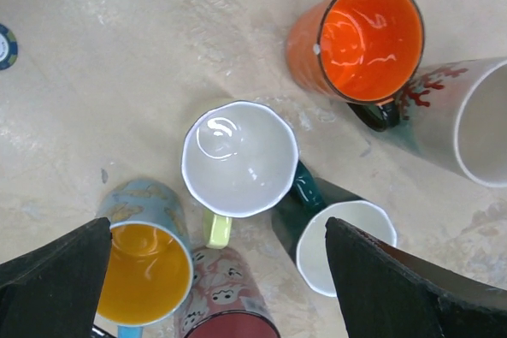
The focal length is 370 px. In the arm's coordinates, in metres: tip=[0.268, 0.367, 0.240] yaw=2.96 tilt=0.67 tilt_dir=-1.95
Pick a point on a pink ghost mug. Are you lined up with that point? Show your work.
Pink ghost mug: pixel (227, 334)
Going straight down, the gripper lands at: (191, 193)
Offset right in the picture ≈ 0.028 m
Offset up in the picture ≈ -0.116 m
Picture right, in the arm's axes = (cos(yaw), sin(yaw)) = (cos(2.96), sin(2.96)) = (-0.984, 0.181)
Picture up, in the arm's axes = (-sin(yaw), cos(yaw)) = (-0.181, -0.984)
Move = offset right × picture right + offset up × picture up = 0.028 × (-0.984, 0.181) + (-0.116) × (-0.181, -0.984) = (-0.007, 0.119) m
Goal = tip + move = (0.268, 0.367) + (-0.007, 0.119) = (0.261, 0.486) m
Length of the move = √((-0.007)² + 0.119²) = 0.119 m
Lined up (within 0.02 m)? 0.119 ≥ 0.02, so no
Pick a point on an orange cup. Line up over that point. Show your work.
Orange cup: pixel (356, 41)
Going straight down, the gripper lands at: (191, 193)
Offset right in the picture ≈ 0.164 m
Offset up in the picture ≈ 0.125 m
Picture right, in the arm's axes = (cos(yaw), sin(yaw)) = (cos(2.96), sin(2.96)) = (-0.984, 0.181)
Picture up, in the arm's axes = (-sin(yaw), cos(yaw)) = (-0.181, -0.984)
Move = offset right × picture right + offset up × picture up = 0.164 × (-0.984, 0.181) + 0.125 × (-0.181, -0.984) = (-0.184, -0.093) m
Goal = tip + move = (0.268, 0.367) + (-0.184, -0.093) = (0.084, 0.274) m
Length of the move = √((-0.184)² + (-0.093)²) = 0.206 m
Lined up to begin with (within 0.02 m)? 0.206 ≥ 0.02, so no
